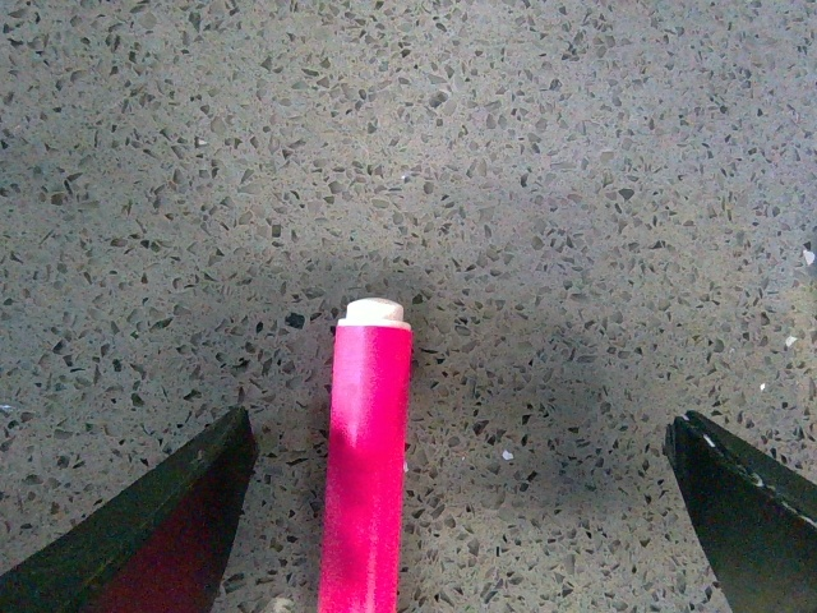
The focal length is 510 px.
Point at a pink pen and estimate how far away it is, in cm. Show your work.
Location: (373, 339)
Endpoints: (330, 454), (404, 459)
Apparent size = √((404 - 330)² + (459 - 454)²) = 74 px
Real size ≈ 1.4 cm
Distance = focal length × real size / apparent size = 510 × 1.4 / 74 = 9.6 cm
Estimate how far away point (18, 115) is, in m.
0.102
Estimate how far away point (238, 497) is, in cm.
9.8
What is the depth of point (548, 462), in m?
0.117
